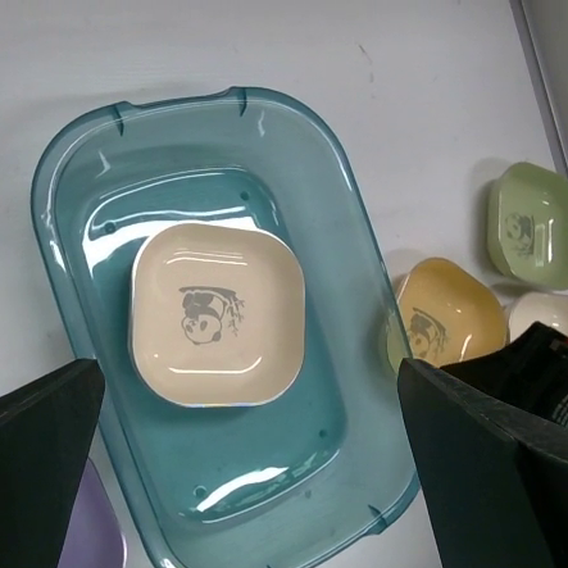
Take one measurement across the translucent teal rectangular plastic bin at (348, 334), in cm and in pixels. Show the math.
Physical span ≈ 36.3 cm
Opposite edges: (157, 102), (317, 565)
Span in the image = sqrt((317 - 157)^2 + (565 - 102)^2) = 490 px
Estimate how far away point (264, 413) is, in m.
0.453
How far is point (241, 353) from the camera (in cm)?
42.3
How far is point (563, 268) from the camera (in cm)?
60.8
